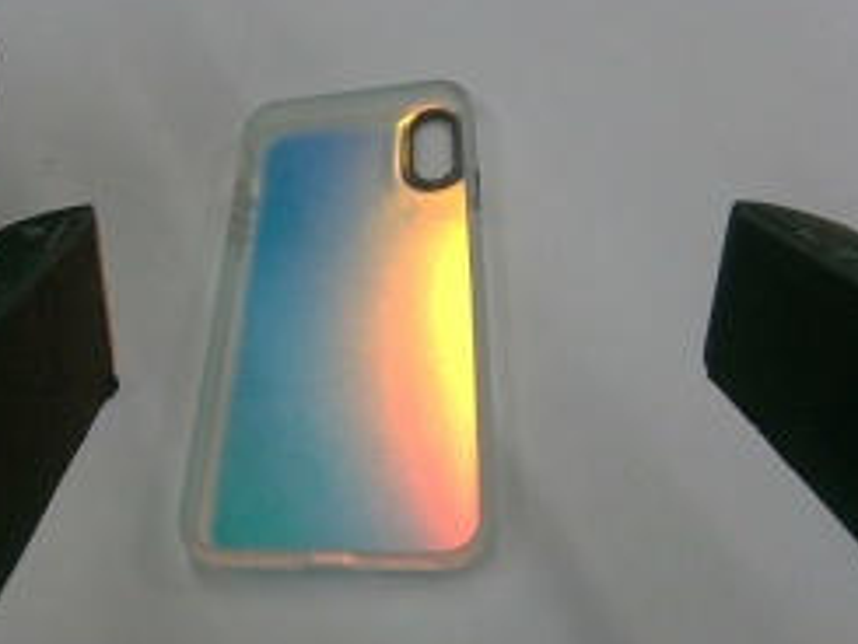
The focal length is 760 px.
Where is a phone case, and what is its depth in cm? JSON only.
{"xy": [337, 477], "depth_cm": 18.7}
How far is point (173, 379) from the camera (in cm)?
21.2
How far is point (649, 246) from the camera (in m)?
0.207
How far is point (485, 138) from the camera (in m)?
0.240
